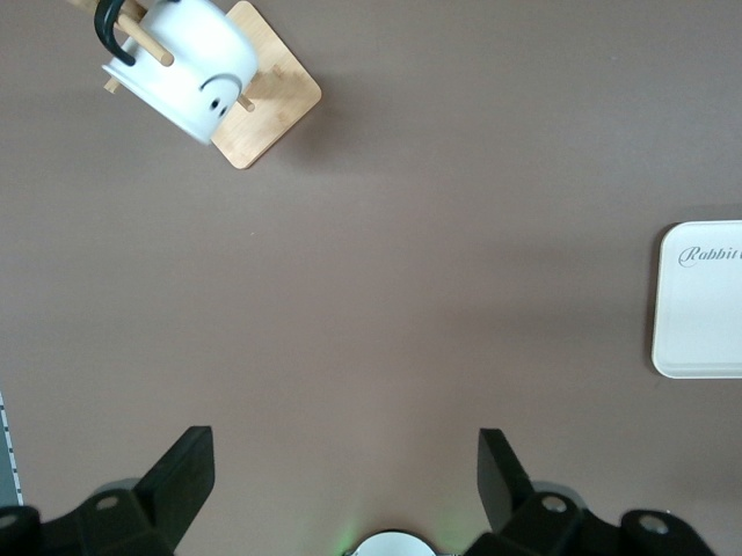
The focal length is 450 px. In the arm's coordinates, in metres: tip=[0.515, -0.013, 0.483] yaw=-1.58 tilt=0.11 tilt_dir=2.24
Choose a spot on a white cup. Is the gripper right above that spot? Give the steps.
White cup: at (197, 89)
Spot straight below the gripper: (398, 271)
Offset right in the image: about -0.142 m
Offset up in the image: about 0.184 m
Image right, in the arm's axes = (cos(yaw), sin(yaw)) = (cos(-1.58), sin(-1.58)) = (-0.009, -1.000)
Image up, in the arm's axes = (-sin(yaw), cos(yaw)) = (1.000, -0.009)
Move = offset right * image right + offset up * image up = -0.142 * (-0.009, -1.000) + 0.184 * (1.000, -0.009) = (0.185, 0.140) m
Target = tip + move = (0.515, -0.013) + (0.185, 0.140) = (0.700, 0.127) m
Length of the move = sqrt(0.185^2 + 0.140^2) = 0.232 m
Lined up (within 0.02 m)? 0.232 >= 0.02, so no
